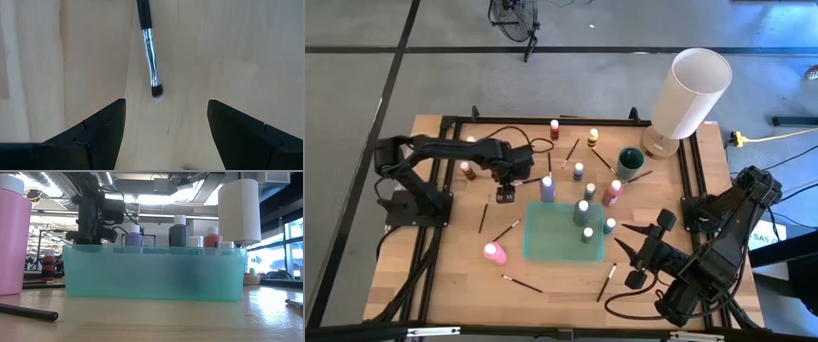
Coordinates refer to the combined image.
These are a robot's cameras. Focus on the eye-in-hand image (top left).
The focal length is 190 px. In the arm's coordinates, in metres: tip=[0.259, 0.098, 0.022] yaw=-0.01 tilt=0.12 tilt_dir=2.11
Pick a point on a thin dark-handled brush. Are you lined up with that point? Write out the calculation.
Thin dark-handled brush: at (147, 32)
Spot straight below the gripper: (165, 88)
Error right in the picture ≈ -0.012 m
Error up in the picture ≈ 0.042 m
Picture right, in the arm's axes = (cos(yaw), sin(yaw)) = (cos(-0.01), sin(-0.01)) = (1.000, -0.010)
Picture up, in the arm's axes = (-sin(yaw), cos(yaw)) = (0.010, 1.000)
Move = error right × picture right + error up × picture up = -0.012 × (1.000, -0.010) + 0.042 × (0.010, 1.000) = (-0.012, 0.042) m
Target = tip + move = (0.259, 0.098) + (-0.012, 0.042) = (0.247, 0.140) m
Length of the move = √((-0.012)² + 0.042²) = 0.044 m
Lined up (within 0.02 m)? 0.044 ≥ 0.02, so no
